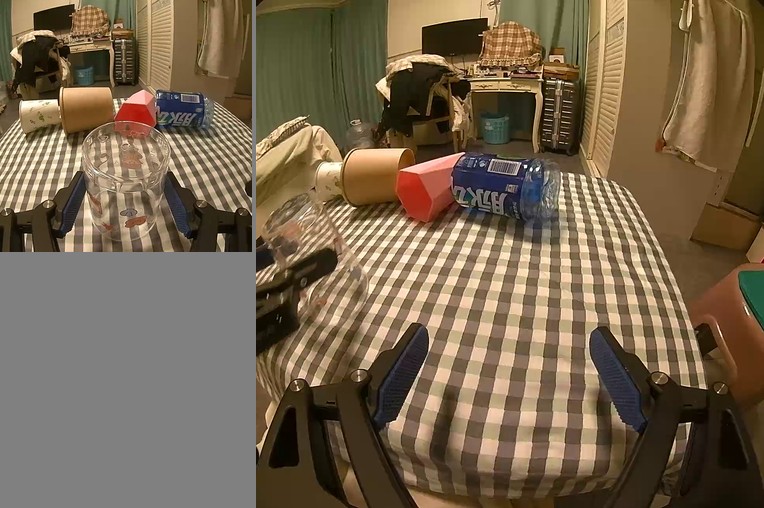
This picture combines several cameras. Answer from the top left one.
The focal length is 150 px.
What is the depth value of the blue bottle located at x=182, y=112 in mm? -> 256 millimeters
the red faceted cup located at x=137, y=112 further than 400 millimeters from cam
Answer yes or no. -> No
Range to the white printed paper cup located at x=40, y=118 in mm? -> 265 millimeters
I'm trying to figure out if the checked tablecloth located at x=216, y=154 or pixel x=105, y=243 is closer to the camera. Which? -> Pixel x=105, y=243
Give me the depth of the brown paper tub located at x=86, y=110. Give it in mm. -> 246 millimeters
What's the range from the camera to pixel x=1, y=185 in mm? -> 161 millimeters
What is the true 3D distance from the white printed paper cup located at x=40, y=118 to the red faceted cup located at x=137, y=112 in mm? -> 188 millimeters
Where along the depth axis is pixel x=223, y=248, counting from the camera in mm? -> 92 millimeters
